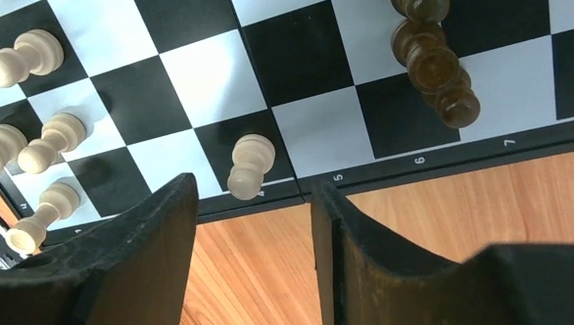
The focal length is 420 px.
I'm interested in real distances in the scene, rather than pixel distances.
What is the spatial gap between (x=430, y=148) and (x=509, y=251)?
0.13 meters

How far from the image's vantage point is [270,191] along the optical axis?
0.18 meters

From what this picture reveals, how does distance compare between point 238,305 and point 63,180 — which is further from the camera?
point 238,305

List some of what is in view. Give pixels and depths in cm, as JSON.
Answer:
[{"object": "pale pawn", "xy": [250, 163], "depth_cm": 15.7}]

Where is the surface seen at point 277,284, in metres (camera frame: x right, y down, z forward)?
(-0.005, 0.064, 0.228)

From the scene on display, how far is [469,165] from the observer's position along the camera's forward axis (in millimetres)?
161

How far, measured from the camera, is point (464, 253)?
20.3 cm

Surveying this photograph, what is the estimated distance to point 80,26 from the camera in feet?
0.48

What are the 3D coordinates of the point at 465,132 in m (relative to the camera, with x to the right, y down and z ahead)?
(0.065, -0.011, 0.154)

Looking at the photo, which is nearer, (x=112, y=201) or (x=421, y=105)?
(x=421, y=105)

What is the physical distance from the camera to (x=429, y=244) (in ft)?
0.67

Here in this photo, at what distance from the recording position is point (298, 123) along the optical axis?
0.522ft

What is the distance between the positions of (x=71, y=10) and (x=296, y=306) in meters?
0.18

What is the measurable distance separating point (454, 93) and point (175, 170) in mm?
112

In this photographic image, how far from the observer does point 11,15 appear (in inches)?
5.80

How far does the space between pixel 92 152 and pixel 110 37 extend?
0.05 m

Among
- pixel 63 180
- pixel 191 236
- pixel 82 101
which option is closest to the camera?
pixel 191 236

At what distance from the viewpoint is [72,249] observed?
0.269 feet
